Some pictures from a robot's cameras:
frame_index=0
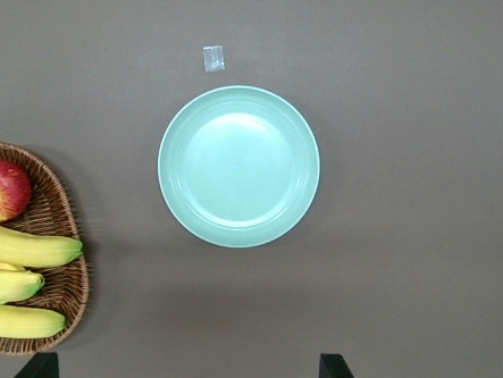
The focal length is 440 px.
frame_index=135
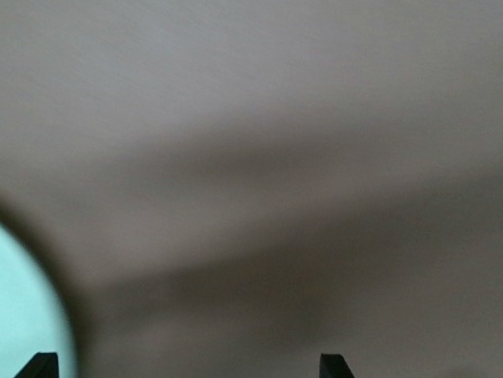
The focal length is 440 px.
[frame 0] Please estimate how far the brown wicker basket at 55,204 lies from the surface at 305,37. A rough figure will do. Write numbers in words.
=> thirty-eight centimetres
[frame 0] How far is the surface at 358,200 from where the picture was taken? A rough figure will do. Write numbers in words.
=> fifty-seven centimetres
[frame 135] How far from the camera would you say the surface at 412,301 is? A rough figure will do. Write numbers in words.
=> twenty-six centimetres
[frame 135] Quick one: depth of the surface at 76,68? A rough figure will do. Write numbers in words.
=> twenty-two centimetres
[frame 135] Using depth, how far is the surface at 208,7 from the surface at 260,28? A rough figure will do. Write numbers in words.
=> three centimetres
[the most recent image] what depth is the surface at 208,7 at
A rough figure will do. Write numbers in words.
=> twenty-two centimetres
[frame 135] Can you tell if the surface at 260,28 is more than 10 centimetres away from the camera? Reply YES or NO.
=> YES
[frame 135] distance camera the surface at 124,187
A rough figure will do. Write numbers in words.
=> twenty-three centimetres
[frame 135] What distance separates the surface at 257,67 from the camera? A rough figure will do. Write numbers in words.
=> twenty-two centimetres
